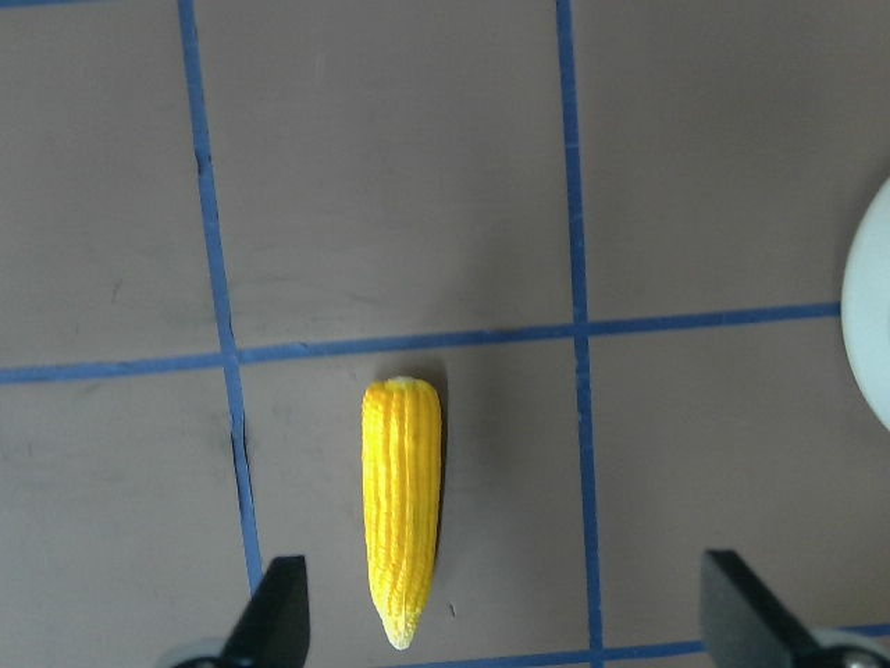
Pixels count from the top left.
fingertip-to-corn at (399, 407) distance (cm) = 24.6
